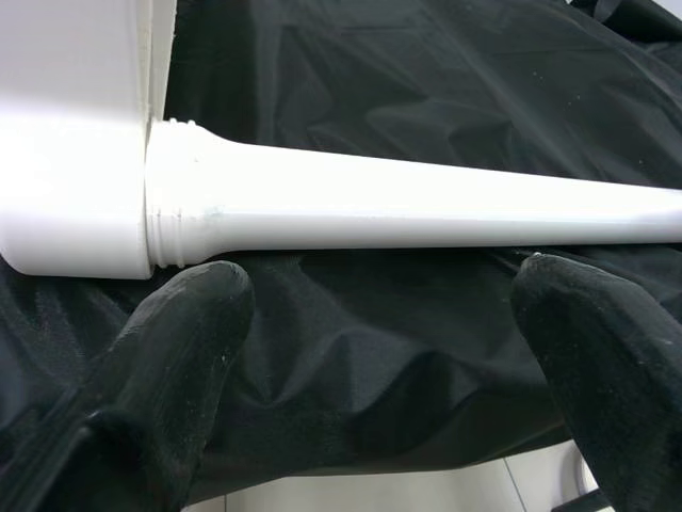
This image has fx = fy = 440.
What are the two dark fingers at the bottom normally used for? They are used for gripping and holding objects.
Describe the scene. A long white tube with a wider, ridged end lies on a wrinkled black covering, next to a larger white object on the left. Two dark gripper fingers reach in from the bottom corners. Pale floor tiles show at the bottom edge.
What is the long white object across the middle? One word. Pipe
What is the distance between the camera and the cloth located at (x=404, y=352) (centimeters)? Return JSON. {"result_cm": 13.9}
